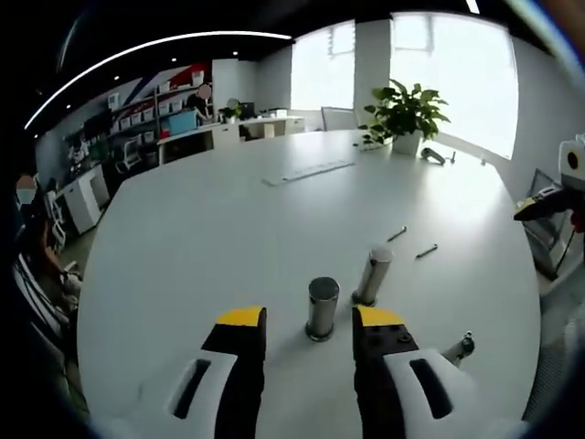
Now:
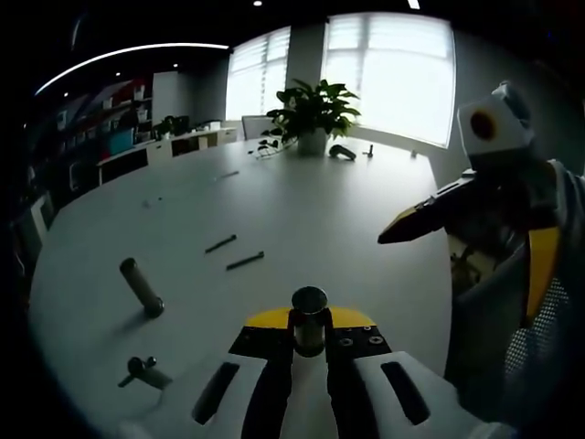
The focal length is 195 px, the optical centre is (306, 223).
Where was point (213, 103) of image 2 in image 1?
[277, 91]
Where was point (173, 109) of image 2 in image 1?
[235, 94]
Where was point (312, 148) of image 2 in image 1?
[404, 149]
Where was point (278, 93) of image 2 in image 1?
[375, 91]
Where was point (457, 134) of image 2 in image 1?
[520, 148]
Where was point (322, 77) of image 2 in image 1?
[392, 74]
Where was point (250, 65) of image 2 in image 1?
[316, 56]
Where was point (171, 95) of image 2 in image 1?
[232, 81]
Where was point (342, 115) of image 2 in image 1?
[433, 120]
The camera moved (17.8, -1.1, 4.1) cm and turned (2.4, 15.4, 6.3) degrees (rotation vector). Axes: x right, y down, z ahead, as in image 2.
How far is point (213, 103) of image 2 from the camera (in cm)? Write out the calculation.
Same point in image 1: (277, 91)
Lens distortion: too large to triangulate
Depth ~ 354.8 cm
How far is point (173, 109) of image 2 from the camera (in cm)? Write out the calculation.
Same point in image 1: (235, 94)
Lens distortion: too large to triangulate
Depth ~ 344.3 cm
